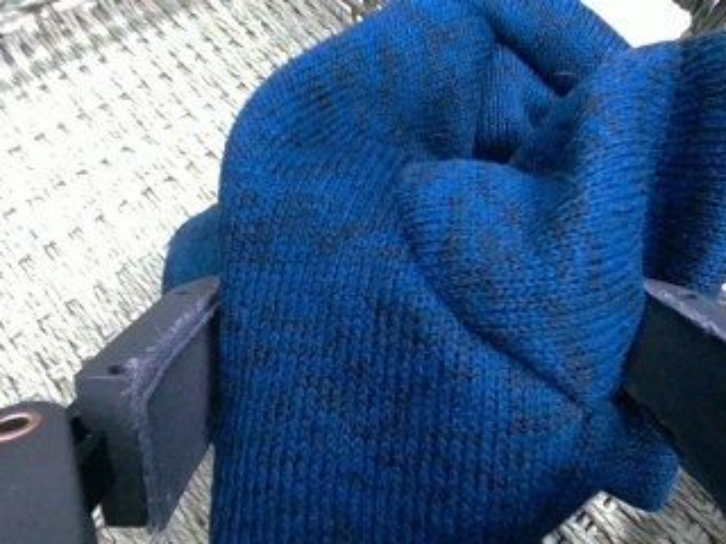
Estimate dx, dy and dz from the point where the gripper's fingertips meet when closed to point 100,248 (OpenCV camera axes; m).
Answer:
(-0.120, -0.017, 0.089)

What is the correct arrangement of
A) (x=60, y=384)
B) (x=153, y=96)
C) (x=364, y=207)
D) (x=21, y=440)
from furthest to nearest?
(x=153, y=96), (x=60, y=384), (x=364, y=207), (x=21, y=440)

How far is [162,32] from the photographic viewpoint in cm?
24.7

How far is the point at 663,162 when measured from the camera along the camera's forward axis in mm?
83

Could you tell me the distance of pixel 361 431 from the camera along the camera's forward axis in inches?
2.97

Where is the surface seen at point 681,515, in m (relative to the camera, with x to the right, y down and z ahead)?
(0.112, 0.086, 0.167)

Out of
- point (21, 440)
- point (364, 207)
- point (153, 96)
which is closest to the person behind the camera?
point (21, 440)

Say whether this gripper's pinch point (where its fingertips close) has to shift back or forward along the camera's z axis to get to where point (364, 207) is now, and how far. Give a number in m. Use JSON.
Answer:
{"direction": "back", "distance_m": 0.032}

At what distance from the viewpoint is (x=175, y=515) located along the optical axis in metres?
0.165

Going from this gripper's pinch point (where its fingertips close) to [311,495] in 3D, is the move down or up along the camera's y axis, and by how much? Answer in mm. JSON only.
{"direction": "down", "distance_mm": 27}

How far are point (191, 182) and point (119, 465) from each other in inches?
6.60

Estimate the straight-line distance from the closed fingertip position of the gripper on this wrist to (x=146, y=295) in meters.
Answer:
0.128

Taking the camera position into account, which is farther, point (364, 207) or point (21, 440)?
point (364, 207)

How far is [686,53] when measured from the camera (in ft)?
0.259

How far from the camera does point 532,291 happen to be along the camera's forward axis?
0.236ft

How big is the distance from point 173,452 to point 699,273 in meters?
0.091

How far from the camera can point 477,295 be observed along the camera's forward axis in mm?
73

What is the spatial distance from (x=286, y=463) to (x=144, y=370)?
2.6 centimetres

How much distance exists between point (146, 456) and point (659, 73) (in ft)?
0.322

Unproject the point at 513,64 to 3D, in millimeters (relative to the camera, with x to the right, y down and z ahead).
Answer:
(32, -44, 102)

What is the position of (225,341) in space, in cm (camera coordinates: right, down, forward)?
(-2.2, 1.1, 8.2)

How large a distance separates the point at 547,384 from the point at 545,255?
2.0 cm

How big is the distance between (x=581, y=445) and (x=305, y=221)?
5.7 centimetres

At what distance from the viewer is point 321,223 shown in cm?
8.0

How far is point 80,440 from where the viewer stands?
0.216 ft

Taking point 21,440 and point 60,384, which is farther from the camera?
point 60,384

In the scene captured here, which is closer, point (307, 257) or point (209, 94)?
point (307, 257)
